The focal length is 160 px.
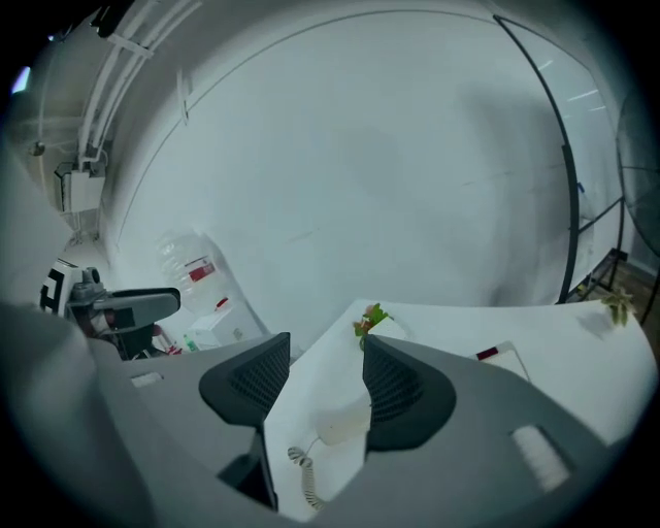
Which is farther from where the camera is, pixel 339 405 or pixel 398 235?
pixel 398 235

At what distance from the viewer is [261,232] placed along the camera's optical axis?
0.706m

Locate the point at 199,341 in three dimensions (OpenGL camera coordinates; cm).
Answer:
(-73.8, -47.5, -69.9)

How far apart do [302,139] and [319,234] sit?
16.02 inches

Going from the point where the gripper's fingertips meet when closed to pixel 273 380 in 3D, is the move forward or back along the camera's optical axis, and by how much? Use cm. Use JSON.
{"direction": "back", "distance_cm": 3.2}

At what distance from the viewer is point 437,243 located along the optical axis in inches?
22.05

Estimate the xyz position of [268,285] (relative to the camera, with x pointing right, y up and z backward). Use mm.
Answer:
(-303, -130, -788)

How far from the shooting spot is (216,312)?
724 mm

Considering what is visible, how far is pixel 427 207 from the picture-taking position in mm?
529

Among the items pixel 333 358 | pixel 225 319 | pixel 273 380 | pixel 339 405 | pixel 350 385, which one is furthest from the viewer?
pixel 225 319

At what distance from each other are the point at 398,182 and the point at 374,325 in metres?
0.512

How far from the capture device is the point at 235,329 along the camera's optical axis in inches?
29.40

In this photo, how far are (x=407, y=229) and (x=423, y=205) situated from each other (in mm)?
112

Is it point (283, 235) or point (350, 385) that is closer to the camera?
point (350, 385)

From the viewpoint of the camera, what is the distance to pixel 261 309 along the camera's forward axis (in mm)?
856

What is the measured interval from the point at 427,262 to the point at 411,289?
5.40 inches

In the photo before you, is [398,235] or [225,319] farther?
[225,319]

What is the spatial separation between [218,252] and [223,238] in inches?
3.87

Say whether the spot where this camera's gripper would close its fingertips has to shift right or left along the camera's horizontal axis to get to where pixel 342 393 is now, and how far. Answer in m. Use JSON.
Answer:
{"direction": "right", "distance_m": 0.041}

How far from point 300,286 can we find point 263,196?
456 mm

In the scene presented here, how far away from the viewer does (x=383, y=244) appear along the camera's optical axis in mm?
611

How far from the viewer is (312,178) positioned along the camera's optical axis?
588 millimetres

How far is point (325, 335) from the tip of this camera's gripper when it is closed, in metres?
0.401

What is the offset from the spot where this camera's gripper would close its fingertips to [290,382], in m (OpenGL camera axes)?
(-0.084, -0.255, -0.224)

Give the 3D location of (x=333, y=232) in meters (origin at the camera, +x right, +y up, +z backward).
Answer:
(0.030, 0.116, -0.638)

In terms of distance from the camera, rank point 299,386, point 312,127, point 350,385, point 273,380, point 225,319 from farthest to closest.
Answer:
point 225,319 → point 312,127 → point 299,386 → point 350,385 → point 273,380

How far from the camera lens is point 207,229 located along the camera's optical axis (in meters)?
0.775
